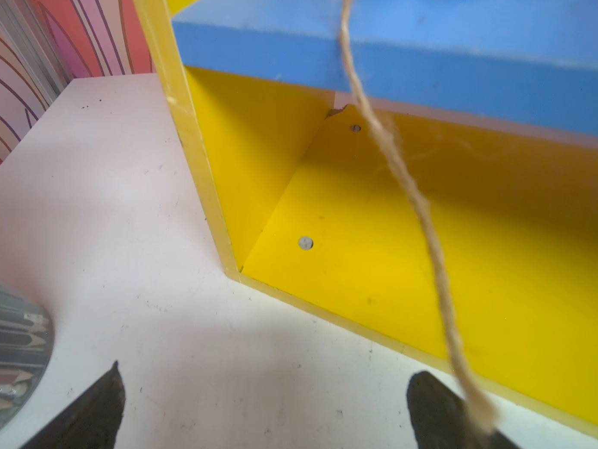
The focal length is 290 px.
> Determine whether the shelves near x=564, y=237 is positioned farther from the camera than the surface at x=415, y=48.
Yes
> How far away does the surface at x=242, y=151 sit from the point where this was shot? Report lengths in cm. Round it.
14 centimeters
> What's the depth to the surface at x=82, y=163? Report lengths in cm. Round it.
26 centimeters
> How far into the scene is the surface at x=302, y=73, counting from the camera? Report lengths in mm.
78 millimeters
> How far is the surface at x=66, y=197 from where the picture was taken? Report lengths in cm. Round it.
23 centimeters
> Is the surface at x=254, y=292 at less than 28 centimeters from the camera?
Yes
